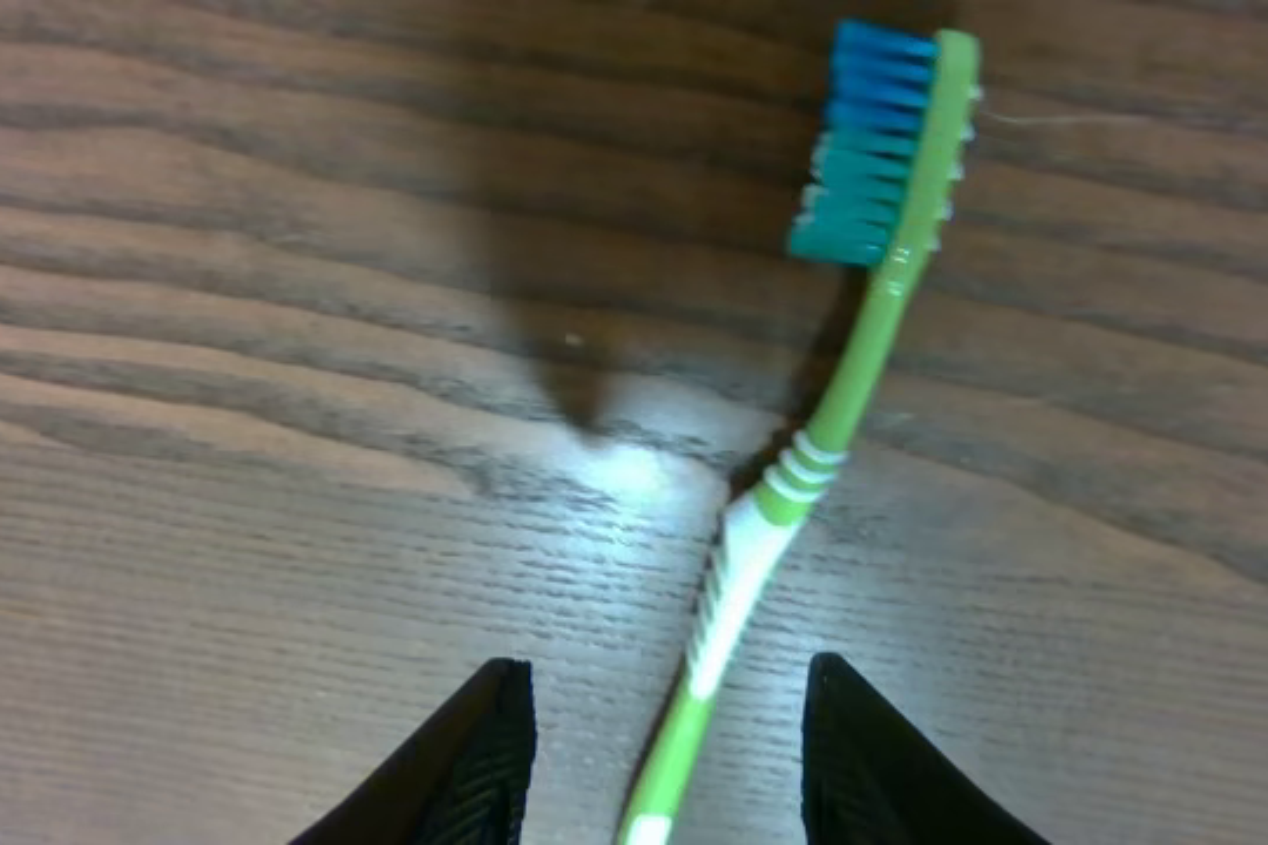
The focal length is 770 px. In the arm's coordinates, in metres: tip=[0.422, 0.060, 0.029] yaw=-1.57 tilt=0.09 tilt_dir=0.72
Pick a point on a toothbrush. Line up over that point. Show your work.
Toothbrush: at (900, 130)
Spot straight below the gripper: (658, 528)
Error right in the picture: about 0.032 m
Error up in the picture: about 0.065 m
Picture right, in the arm's axes = (cos(yaw), sin(yaw)) = (cos(-1.57), sin(-1.57)) = (0.001, -1.000)
Picture up, in the arm's axes = (-sin(yaw), cos(yaw)) = (1.000, 0.001)
Move = error right * picture right + error up * picture up = 0.032 * (0.001, -1.000) + 0.065 * (1.000, 0.001) = (0.065, -0.032) m
Target = tip + move = (0.422, 0.060) + (0.065, -0.032) = (0.487, 0.028) m
Length of the move = sqrt(0.065^2 + (-0.032)^2) = 0.072 m
Lined up already (within 0.02 m)? 0.072 >= 0.02, so no
